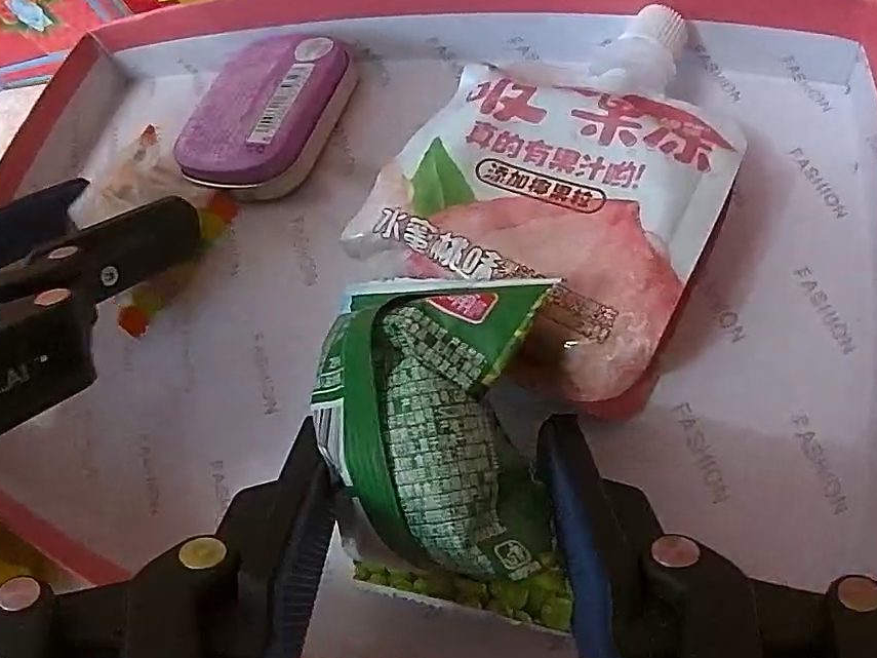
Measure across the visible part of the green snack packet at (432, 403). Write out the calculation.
Real span ≈ 4.9 cm
Endpoints: (429, 569), (435, 280)
Apparent span = √((435 − 429)² + (569 − 280)²) = 289 px
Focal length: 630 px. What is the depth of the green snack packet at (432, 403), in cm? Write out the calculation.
Depth = focal length × real span ÷ apparent span = 630 × 4.9 ÷ 289 = 10.7 cm
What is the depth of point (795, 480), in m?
0.109
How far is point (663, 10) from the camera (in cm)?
15.2
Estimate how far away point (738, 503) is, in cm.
11.1
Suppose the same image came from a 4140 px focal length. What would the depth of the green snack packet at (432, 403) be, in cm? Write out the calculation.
Depth = focal length × real span ÷ apparent span = 4140 × 4.9 ÷ 289 = 70.2 cm
